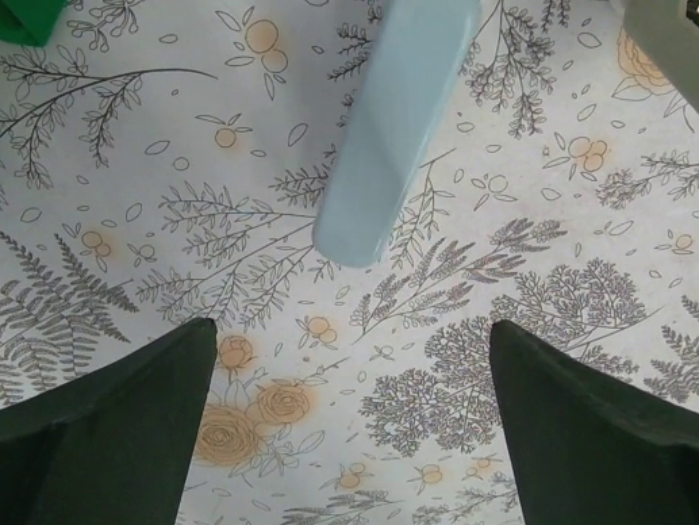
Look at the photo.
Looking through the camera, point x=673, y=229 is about 23.4 centimeters away.
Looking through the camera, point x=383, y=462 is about 29.6 centimeters away.
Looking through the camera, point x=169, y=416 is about 11.5 centimeters away.
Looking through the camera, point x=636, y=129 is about 21.5 centimeters away.
